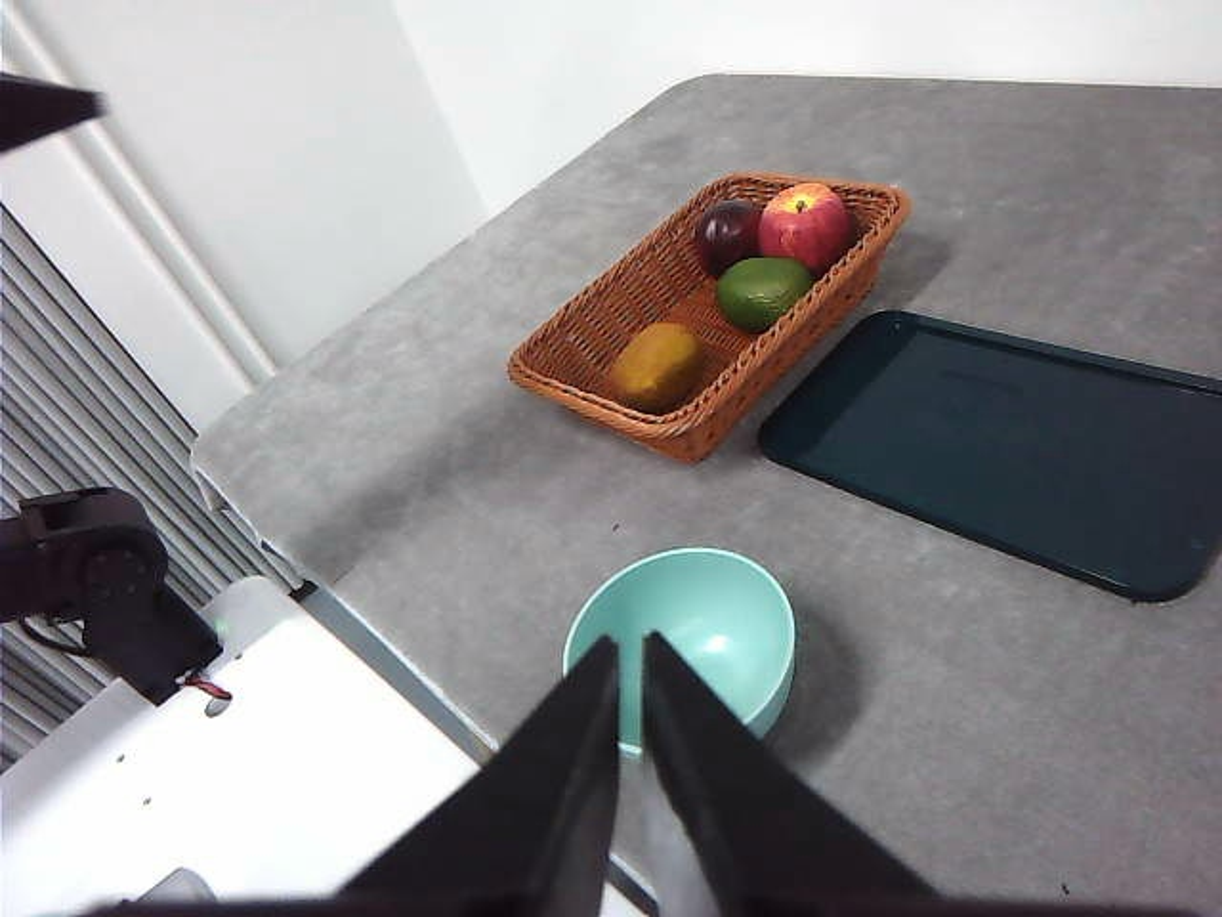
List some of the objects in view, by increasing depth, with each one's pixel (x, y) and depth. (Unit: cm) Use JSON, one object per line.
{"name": "mint green bowl", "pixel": [728, 618], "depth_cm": 47.5}
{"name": "black tray", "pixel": [1102, 470], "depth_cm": 48.4}
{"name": "yellow mango", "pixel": [661, 365], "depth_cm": 60.4}
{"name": "green avocado", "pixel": [753, 293], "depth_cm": 62.8}
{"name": "red apple", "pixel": [810, 224], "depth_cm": 63.4}
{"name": "brown wicker basket", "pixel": [568, 358], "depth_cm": 67.9}
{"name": "red apple", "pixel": [726, 234], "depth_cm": 68.1}

